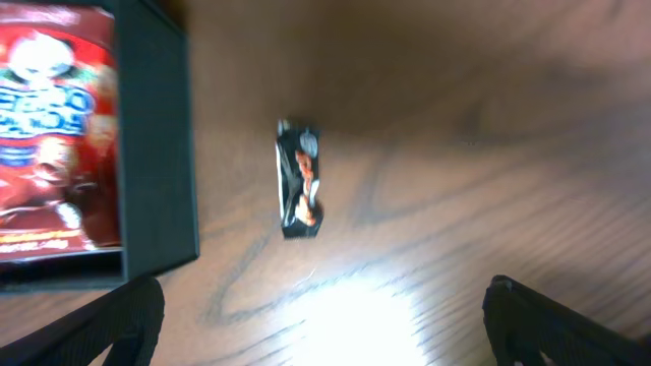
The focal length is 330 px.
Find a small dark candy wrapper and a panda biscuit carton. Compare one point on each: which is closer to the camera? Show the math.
Small dark candy wrapper: pixel (297, 141), depth ≈ 23.5 cm
Panda biscuit carton: pixel (57, 67), depth ≈ 17.7 cm
Comparison: 17.7 < 23.5
Closer to the camera: panda biscuit carton
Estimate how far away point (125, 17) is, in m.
0.186
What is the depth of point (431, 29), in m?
0.246
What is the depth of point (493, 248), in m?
0.236
